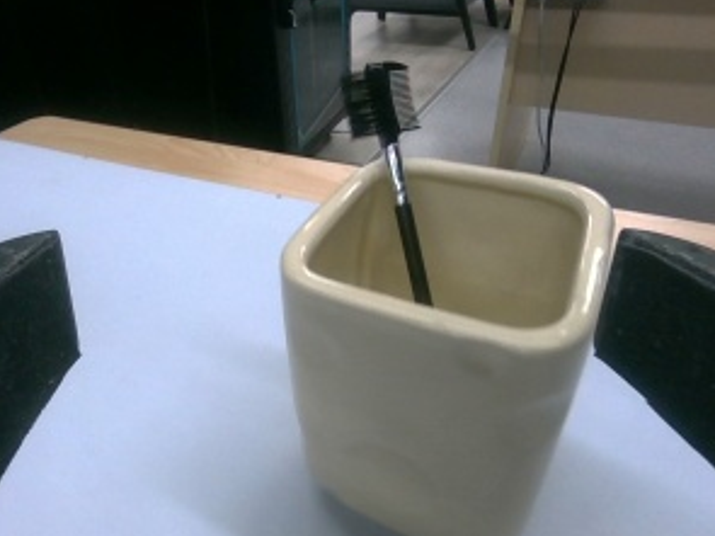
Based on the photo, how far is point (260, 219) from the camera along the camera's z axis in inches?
14.12

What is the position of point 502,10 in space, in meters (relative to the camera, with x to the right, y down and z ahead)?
(0.932, -1.669, 3.510)

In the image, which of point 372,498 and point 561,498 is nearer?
point 372,498

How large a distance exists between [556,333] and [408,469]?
0.226 ft

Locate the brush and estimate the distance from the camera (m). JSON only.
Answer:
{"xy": [398, 173], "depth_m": 0.178}

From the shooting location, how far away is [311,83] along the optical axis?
1779 millimetres

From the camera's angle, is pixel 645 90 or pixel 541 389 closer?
pixel 541 389

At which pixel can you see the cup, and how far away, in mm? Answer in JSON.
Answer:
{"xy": [444, 345], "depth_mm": 127}

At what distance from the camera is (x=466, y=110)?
7.696ft

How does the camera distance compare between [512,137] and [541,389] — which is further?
[512,137]

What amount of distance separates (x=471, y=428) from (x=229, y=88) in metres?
1.48

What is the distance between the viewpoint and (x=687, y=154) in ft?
6.52

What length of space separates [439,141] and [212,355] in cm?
194.5

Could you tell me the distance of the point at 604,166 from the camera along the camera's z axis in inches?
76.11

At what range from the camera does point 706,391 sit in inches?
2.79

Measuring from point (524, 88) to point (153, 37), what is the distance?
3.201ft

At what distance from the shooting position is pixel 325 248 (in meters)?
0.16

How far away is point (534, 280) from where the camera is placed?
18.9 centimetres

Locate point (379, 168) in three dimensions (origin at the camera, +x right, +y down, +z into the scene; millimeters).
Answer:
(7, -34, 184)
